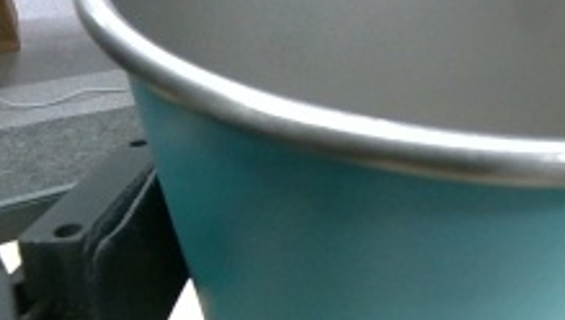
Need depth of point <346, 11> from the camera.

~0.112 m

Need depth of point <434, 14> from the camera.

~0.115 m

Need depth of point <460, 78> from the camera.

~0.118 m

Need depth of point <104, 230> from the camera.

~0.074 m

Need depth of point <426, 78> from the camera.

~0.121 m

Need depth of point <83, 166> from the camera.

~1.315 m

